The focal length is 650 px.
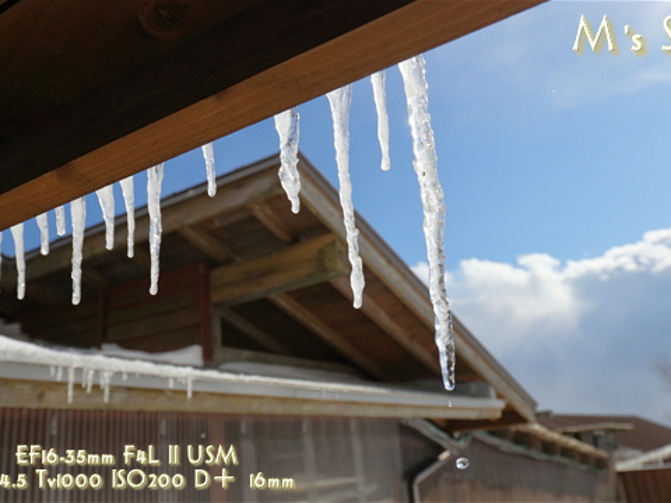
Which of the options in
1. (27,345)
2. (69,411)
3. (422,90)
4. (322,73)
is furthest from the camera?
(69,411)

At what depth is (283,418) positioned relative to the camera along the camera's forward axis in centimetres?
570

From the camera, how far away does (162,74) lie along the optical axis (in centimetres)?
126

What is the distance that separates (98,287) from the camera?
6159mm

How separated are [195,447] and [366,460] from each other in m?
2.39

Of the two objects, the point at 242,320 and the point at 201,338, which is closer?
the point at 201,338

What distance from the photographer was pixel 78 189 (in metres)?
1.39

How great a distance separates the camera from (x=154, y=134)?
4.01 ft

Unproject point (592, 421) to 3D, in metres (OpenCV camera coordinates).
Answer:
(8.27, 5.48, 21.23)

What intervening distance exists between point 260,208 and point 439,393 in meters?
3.17

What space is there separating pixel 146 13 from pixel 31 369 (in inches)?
105

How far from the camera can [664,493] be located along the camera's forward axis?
14432 mm

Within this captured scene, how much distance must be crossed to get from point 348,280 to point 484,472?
14.7ft

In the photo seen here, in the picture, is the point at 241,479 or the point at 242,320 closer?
the point at 241,479

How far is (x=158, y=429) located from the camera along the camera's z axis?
4643 millimetres

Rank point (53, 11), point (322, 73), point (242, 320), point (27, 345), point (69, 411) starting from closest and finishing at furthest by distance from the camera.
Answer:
point (322, 73), point (53, 11), point (27, 345), point (69, 411), point (242, 320)

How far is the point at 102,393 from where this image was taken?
382 cm

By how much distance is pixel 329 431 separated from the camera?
623 cm

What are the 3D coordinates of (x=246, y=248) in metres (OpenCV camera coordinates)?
(-0.76, -0.03, 5.53)

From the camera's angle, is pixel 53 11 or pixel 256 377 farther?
pixel 256 377

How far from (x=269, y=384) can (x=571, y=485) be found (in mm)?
8762

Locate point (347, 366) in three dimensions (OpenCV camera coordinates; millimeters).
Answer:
(130, 1275, 7208)

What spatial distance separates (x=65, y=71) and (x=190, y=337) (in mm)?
4320
